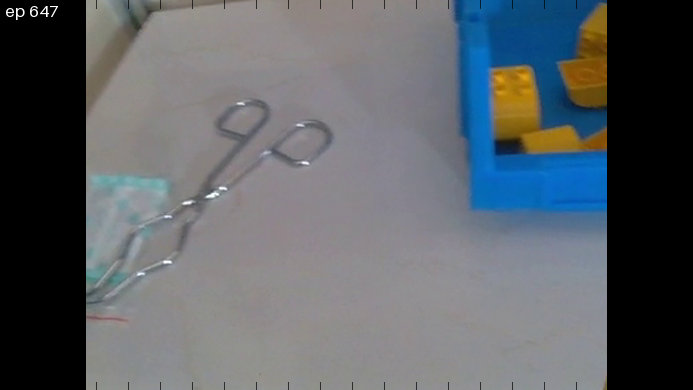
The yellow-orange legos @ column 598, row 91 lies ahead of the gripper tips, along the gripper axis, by 11.1 in.
